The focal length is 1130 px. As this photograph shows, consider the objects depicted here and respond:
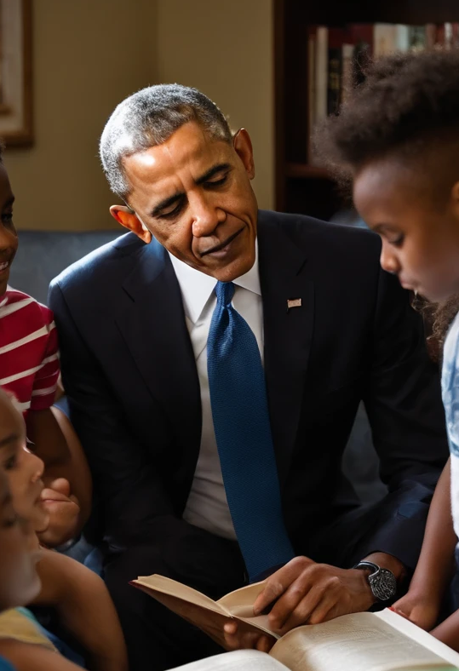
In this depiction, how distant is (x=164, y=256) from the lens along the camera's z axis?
2.07 metres

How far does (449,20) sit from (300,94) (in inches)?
19.7

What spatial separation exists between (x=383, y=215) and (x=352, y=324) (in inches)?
25.4

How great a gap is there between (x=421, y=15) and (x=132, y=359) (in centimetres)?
173

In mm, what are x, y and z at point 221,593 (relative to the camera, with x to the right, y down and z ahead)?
(-13, 449, 1942)

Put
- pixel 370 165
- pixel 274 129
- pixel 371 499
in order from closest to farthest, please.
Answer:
pixel 370 165 → pixel 371 499 → pixel 274 129

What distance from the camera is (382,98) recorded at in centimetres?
138

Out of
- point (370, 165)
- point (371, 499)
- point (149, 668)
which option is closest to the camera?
point (370, 165)

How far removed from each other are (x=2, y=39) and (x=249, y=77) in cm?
72

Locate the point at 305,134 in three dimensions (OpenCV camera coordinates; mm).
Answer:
(209, -552, 3150)

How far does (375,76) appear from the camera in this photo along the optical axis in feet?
4.92

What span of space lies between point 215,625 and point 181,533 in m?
0.42

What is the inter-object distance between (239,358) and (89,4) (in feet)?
5.38

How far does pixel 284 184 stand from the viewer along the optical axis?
314 cm

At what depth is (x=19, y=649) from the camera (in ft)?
4.34

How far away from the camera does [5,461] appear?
1.35m

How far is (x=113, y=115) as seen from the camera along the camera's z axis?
1.94 metres

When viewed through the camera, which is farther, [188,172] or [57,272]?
[57,272]

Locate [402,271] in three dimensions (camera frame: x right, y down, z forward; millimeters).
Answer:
(210, -78, 1377)

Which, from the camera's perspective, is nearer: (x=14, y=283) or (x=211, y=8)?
(x=14, y=283)

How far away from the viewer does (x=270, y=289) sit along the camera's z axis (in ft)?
6.56

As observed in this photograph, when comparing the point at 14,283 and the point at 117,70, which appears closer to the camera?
the point at 14,283

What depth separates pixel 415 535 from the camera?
5.88 ft
